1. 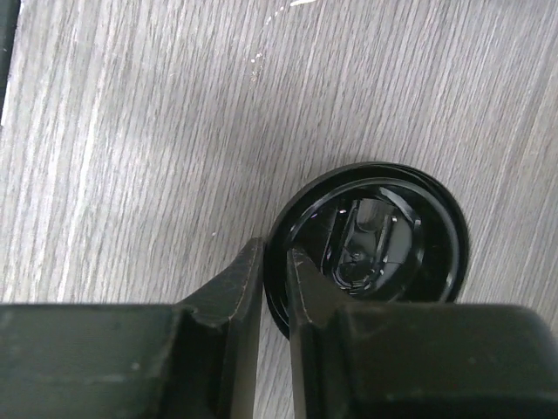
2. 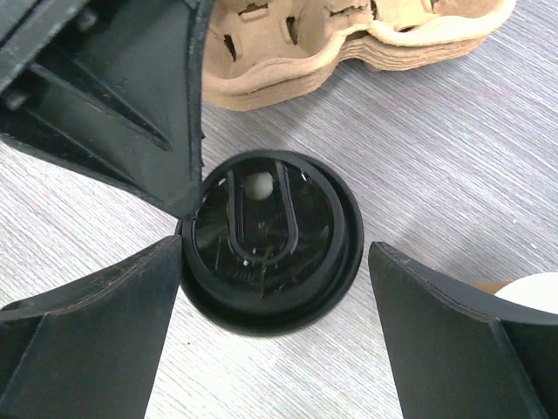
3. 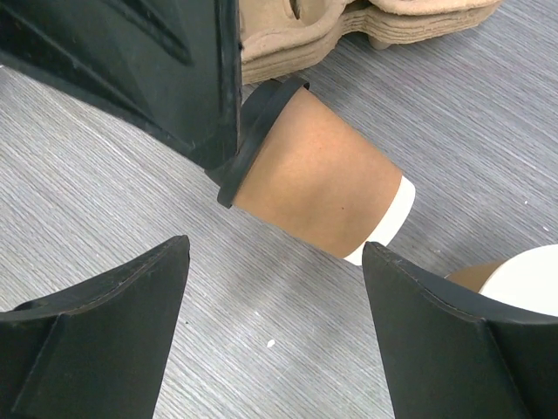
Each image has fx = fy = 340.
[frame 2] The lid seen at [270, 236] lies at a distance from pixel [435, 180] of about 6.5 inches.
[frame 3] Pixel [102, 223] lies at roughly 10.1 inches from the camera.
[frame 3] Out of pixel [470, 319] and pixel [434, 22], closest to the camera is pixel [470, 319].
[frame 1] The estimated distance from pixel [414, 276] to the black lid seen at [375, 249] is 0.9 inches.
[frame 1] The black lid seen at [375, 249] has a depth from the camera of 5.9 inches.
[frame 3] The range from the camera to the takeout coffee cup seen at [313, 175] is 6.8 inches.
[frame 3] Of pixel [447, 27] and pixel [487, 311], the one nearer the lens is pixel [487, 311].
